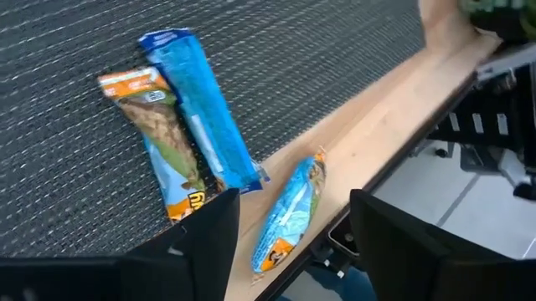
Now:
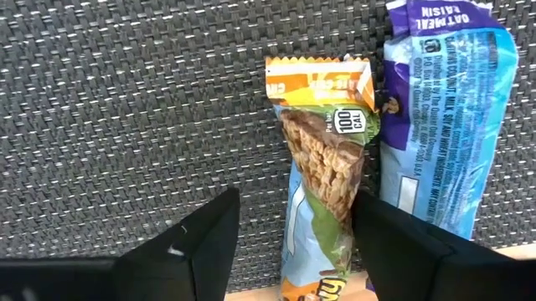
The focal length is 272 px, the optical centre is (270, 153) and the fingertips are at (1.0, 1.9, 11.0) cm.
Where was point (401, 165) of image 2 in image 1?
[187, 110]
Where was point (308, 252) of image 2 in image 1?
[167, 174]
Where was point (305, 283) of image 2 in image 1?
[179, 201]
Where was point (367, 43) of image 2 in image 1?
[142, 59]
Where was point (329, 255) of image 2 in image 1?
[179, 171]
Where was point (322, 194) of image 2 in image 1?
[155, 134]
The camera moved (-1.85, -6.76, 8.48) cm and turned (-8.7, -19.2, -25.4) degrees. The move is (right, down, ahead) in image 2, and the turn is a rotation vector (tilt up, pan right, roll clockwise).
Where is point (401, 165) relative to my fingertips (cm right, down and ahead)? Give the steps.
Same point in image 1: (187, 110)
Lens distortion: small
With the camera's turn undone = (187, 110) rotated by (8.7, 19.2, 25.4) degrees = (312, 57)
Disparity in y = 57 - 165 = -108 px
Pixels from centre = 57 - 153 = -96 px
Depth = (focal length · move down - pixels from centre · move ahead) / disparity = (272 · (-6.76) - (-96) · 8.48) / (-108) = (-1838.72 - (-814.08)) / (-108) = -1024.64 / (-108) = 9.5 cm
Right of the camera = (x - centre x) · depth / focal length = (401 - 270) · 9.5 / 272 = 4.6 cm
Down from the camera = (y - centre y) · depth / focal length = (165 - 153) · 9.5 / 272 = 0.4 cm
Offset = (right, down, depth) - fingertips = (4.6, 0.4, 9.5) - (1.0, 1.9, 11.0) = (3.6, -1.5, -1.5) cm
Between the fingers? no
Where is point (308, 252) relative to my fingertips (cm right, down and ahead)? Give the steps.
Same point in image 1: (167, 174)
Lens distortion: small
With the camera's turn undone = (167, 174) rotated by (8.7, 19.2, 25.4) degrees = (269, 109)
Disparity in y = 109 - 252 = -143 px
Pixels from centre = 109 - 153 = -44 px
Depth = (focal length · move down - pixels from centre · move ahead) / disparity = (272 · (-6.76) - (-44) · 8.48) / (-143) = (-1838.72 - (-373.12)) / (-143) = -1465.6 / (-143) = 10.2 cm
Right of the camera = (x - centre x) · depth / focal length = (308 - 270) · 10.2 / 272 = 1.4 cm
Down from the camera = (y - centre y) · depth / focal length = (252 - 153) · 10.2 / 272 = 3.7 cm
Offset = (right, down, depth) - fingertips = (1.4, 3.7, 10.2) - (1.0, 1.9, 11.0) = (0.4, 1.8, -0.8) cm
Between the fingers? maybe
